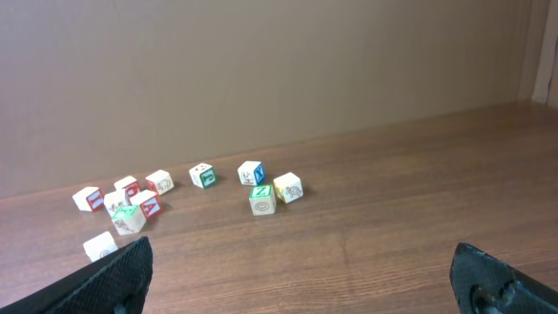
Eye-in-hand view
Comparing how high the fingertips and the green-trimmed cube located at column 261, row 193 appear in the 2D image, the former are lower.
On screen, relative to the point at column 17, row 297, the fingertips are higher.
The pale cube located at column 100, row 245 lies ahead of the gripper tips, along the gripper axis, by 22.0 centimeters.
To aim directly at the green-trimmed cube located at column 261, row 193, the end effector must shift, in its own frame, down.
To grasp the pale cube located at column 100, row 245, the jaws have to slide left.
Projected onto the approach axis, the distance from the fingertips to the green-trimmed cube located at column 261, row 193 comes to 29.3 centimeters.
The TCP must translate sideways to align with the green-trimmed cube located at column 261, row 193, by 5.8 centimeters left.
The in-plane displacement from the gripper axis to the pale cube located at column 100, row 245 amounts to 25.1 centimeters left and 20.1 centimeters down.
